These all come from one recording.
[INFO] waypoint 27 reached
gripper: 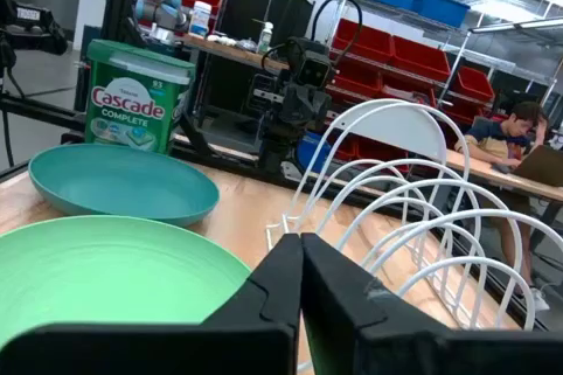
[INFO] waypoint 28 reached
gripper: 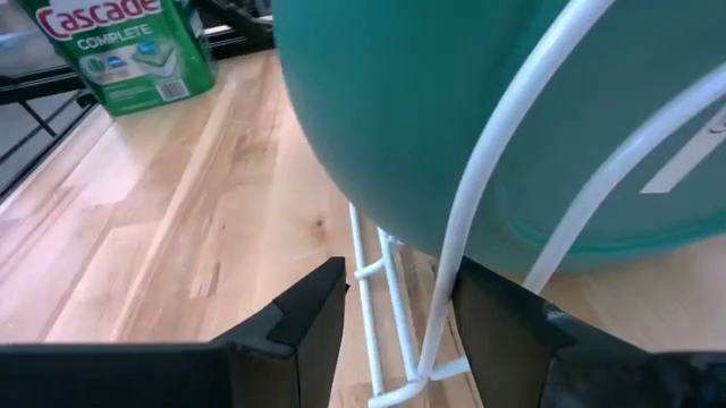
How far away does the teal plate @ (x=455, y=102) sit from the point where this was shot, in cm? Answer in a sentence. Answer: The camera is 8.2 cm from the teal plate @ (x=455, y=102).
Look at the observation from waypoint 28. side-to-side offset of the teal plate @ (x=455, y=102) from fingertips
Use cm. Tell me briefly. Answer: Should be 1.0 cm to the right.
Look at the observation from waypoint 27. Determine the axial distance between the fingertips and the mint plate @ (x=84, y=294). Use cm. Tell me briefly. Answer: About 18.8 cm along the axis.
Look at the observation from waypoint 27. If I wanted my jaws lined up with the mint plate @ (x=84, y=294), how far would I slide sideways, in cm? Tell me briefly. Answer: Something like 17.2 cm to the left.
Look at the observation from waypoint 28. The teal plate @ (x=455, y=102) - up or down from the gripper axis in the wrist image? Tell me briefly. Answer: Up, in its own frame.
